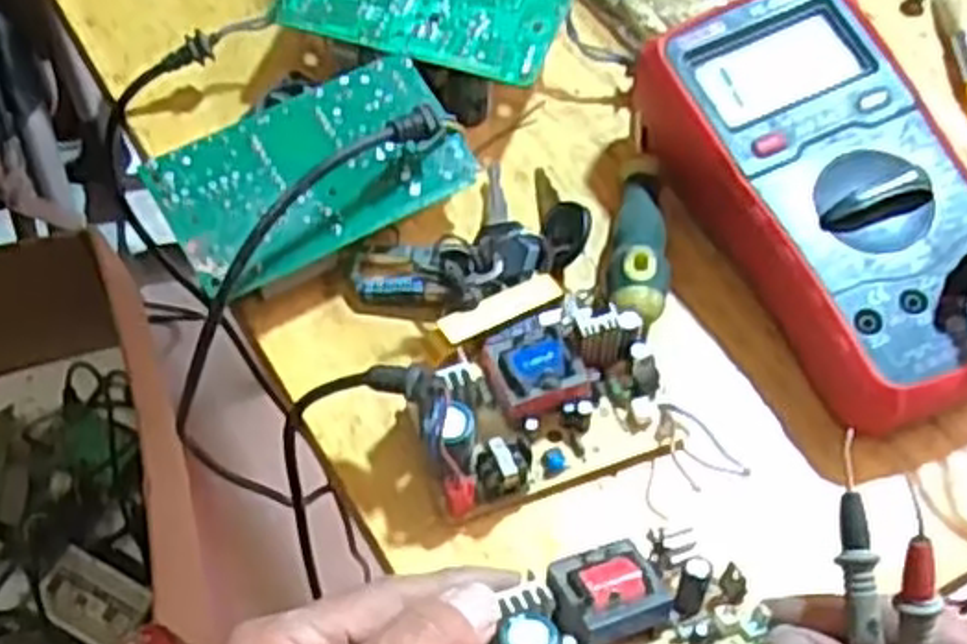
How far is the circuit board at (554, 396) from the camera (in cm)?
42.1
